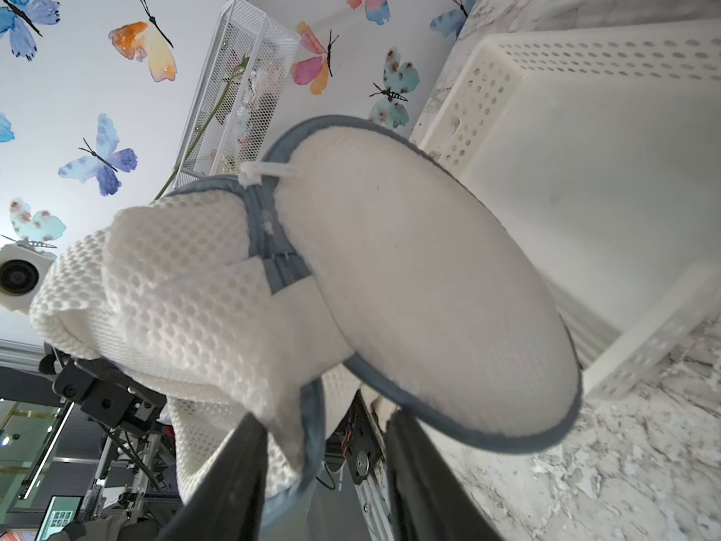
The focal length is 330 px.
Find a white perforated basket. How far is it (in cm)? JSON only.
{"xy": [609, 134], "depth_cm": 32.7}
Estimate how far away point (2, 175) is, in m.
0.593
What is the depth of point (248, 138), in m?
0.507
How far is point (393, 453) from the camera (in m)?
0.086
